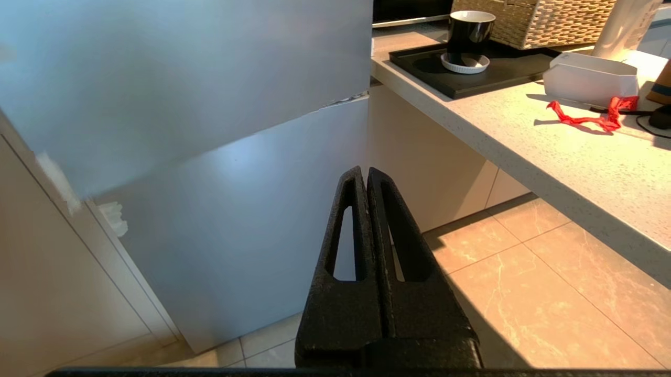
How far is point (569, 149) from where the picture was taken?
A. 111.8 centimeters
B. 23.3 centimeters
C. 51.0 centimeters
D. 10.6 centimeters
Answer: C. 51.0 centimeters
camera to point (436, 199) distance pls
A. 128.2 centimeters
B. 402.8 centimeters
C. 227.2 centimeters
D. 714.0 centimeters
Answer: A. 128.2 centimeters
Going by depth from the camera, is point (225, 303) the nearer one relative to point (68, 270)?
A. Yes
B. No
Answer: B. No
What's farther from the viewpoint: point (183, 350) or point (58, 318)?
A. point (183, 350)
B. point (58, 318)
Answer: A. point (183, 350)
